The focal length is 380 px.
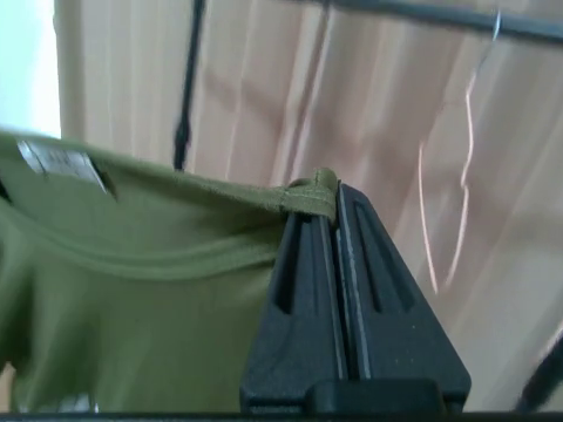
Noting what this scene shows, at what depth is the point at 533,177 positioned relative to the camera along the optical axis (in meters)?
0.614

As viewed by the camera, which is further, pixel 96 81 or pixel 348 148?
pixel 96 81

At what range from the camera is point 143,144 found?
1171mm

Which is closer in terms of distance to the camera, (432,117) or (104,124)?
(432,117)

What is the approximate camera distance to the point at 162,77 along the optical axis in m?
1.030

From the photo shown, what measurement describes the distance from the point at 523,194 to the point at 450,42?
0.936 feet

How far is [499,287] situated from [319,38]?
59.8 cm

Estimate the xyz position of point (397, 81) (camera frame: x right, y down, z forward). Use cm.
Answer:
(21.4, -23.8, 69.0)

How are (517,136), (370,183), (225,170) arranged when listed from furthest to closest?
(225,170) > (370,183) > (517,136)

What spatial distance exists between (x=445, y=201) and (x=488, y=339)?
11.97 inches

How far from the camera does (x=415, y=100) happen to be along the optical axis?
2.240 ft

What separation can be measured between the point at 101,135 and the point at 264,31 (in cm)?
75.3

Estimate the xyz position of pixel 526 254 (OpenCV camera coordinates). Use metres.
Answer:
(0.443, 0.080, 0.661)

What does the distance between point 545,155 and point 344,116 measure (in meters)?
0.366

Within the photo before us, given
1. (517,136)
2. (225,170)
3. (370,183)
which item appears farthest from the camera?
(225,170)

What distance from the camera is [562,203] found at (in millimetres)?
602

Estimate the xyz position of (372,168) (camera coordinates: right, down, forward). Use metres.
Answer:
(0.190, -0.088, 0.782)

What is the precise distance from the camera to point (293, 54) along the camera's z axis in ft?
2.599

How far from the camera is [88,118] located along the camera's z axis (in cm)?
131.2

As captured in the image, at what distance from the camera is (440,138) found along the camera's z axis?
2.234 ft

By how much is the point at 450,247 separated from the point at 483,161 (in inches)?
7.28

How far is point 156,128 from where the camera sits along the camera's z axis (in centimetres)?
111.8

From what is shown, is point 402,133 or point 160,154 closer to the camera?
point 402,133
